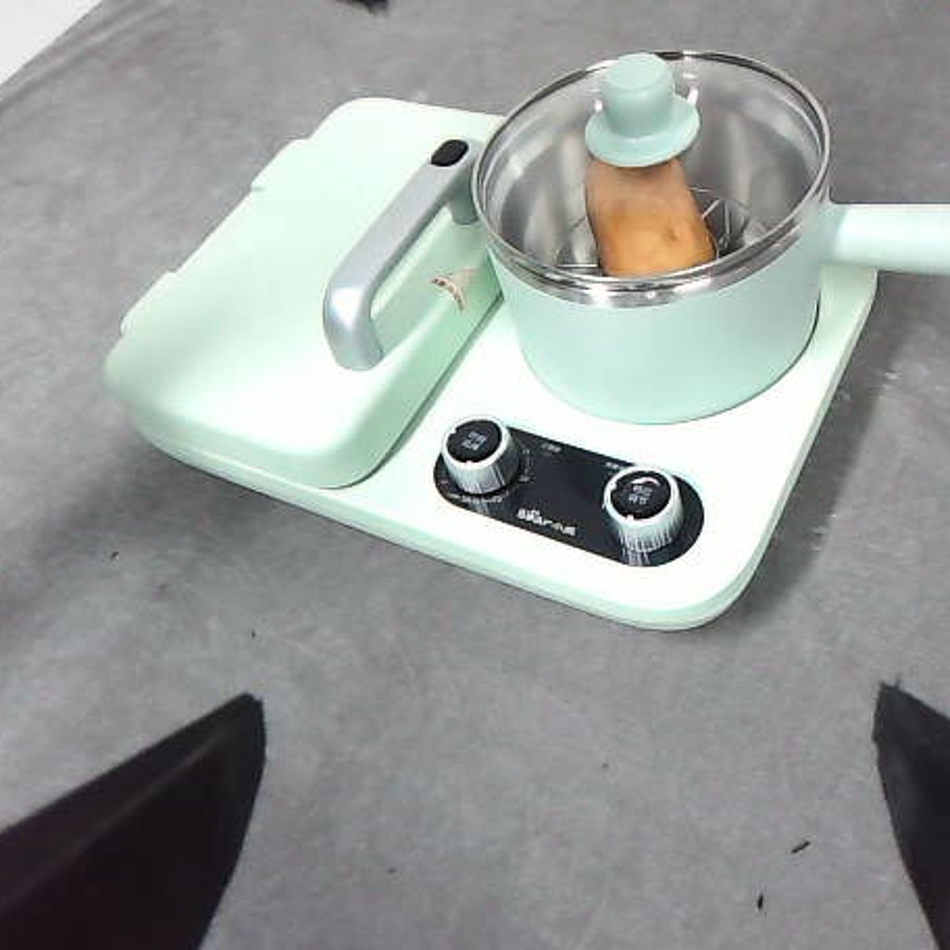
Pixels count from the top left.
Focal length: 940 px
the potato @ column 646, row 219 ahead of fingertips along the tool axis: 12.6 inches.
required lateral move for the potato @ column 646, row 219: Right.
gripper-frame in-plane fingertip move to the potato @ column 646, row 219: 1.3 inches right, then 1.4 inches up.
